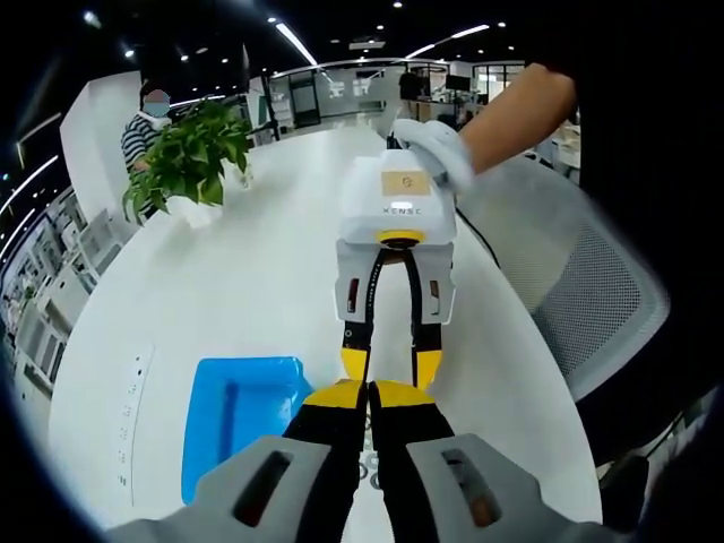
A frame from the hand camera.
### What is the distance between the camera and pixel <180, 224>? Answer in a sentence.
Pixel <180, 224> has a depth from the camera of 60.5 cm.

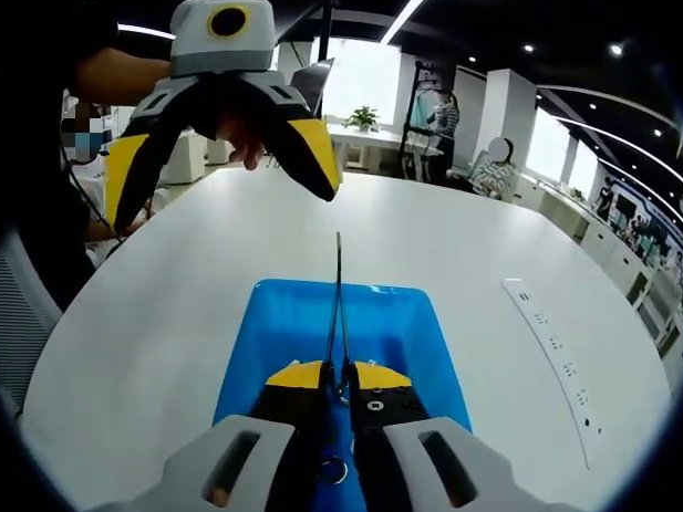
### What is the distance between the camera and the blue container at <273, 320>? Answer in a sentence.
The blue container at <273, 320> has a depth from the camera of 16.6 cm.

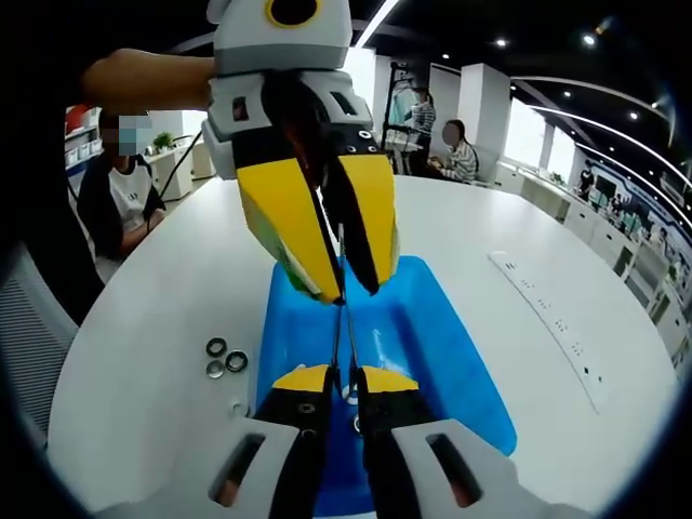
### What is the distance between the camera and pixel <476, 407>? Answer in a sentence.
Pixel <476, 407> has a depth from the camera of 9.7 cm.

